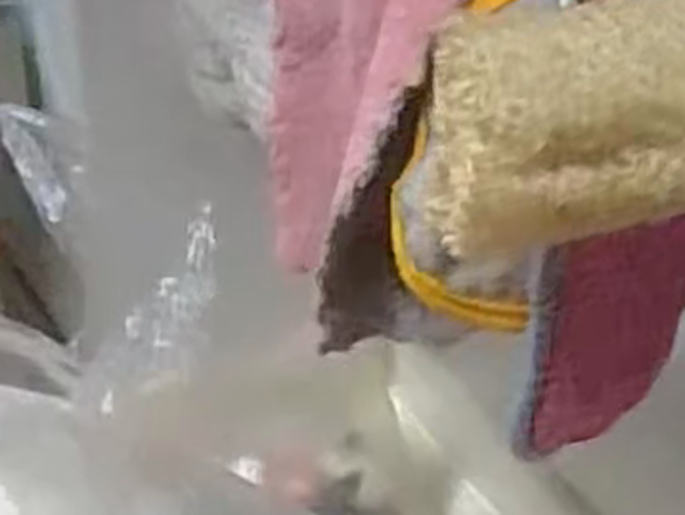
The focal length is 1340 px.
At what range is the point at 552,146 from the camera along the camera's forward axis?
0.280m

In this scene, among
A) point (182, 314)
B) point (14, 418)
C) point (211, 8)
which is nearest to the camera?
point (14, 418)

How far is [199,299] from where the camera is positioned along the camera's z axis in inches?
23.41

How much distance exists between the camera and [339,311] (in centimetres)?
45.6

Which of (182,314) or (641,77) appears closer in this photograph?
(641,77)

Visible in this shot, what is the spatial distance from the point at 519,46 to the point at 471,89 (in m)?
0.014

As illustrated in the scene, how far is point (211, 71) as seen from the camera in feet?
1.918

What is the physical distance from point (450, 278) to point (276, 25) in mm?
119

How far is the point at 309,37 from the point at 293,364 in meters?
0.314

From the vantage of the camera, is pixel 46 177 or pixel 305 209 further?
pixel 46 177

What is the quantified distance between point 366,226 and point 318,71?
0.241 ft

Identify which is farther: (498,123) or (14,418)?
(14,418)

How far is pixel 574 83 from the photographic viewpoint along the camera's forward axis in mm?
283

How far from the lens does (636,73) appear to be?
285 mm

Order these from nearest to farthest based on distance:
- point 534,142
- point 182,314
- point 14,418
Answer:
point 534,142 → point 14,418 → point 182,314

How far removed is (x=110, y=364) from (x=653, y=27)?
0.362 m

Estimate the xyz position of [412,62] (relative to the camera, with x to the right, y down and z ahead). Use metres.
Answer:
(0.020, -0.055, 0.377)

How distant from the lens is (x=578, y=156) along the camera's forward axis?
28.3cm

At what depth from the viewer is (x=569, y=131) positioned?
0.920 ft

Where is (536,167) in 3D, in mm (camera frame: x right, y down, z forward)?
(41, -19, 282)

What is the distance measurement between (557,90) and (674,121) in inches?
1.05

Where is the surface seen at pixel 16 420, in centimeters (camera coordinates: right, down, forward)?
(-11.5, 5.7, 47.7)

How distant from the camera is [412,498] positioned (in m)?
0.715
